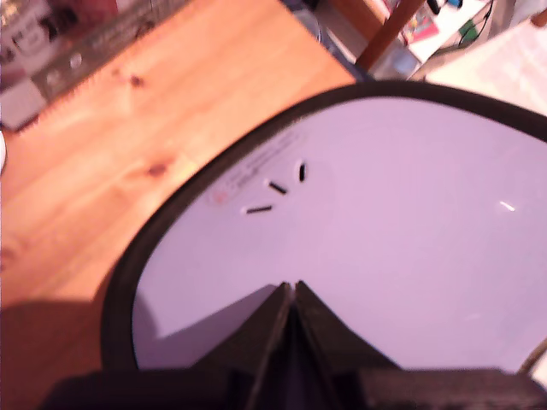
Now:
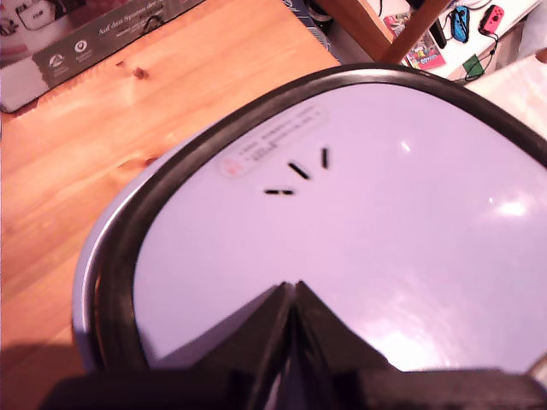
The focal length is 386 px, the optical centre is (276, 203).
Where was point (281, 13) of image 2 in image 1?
[271, 6]
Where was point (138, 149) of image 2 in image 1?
[140, 159]
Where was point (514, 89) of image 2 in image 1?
[508, 56]
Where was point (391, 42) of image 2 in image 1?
[382, 23]
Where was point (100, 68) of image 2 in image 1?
[96, 78]
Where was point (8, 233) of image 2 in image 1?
[25, 249]
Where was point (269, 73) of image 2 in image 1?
[262, 71]
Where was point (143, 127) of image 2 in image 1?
[142, 136]
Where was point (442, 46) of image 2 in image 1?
[436, 12]
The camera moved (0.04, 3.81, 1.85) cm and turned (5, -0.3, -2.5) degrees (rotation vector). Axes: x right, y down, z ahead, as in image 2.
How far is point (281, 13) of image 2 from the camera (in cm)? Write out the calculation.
Match in image 1: (271, 6)
Lens distortion: small
Without the rotation = (271, 6) rotated by (-5, 0.3, 2.5) degrees = (281, 47)
Shift in y = 47 − 13 = 34 px
Pixels from centre = 47 − 203 = -156 px
Depth = (focal length × move down − pixels from centre × move ahead) / shift = (386 × 3.81 − (-156) × 1.85) / 34 = (1470.66 − (-288.6)) / 34 = 1759.26 / 34 = 51.7 cm
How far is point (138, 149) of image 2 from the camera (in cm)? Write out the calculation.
Match in image 1: (140, 159)
Lens distortion: small
Without the rotation = (140, 159) rotated by (-5, 0.3, 2.5) degrees = (144, 187)
Shift in y = 187 − 149 = 38 px
Pixels from centre = 187 − 203 = -16 px
Depth = (focal length × move down − pixels from centre × move ahead) / shift = (386 × 3.81 − (-16) × 1.85) / 38 = (1470.66 − (-29.6)) / 38 = 1500.26 / 38 = 39.5 cm
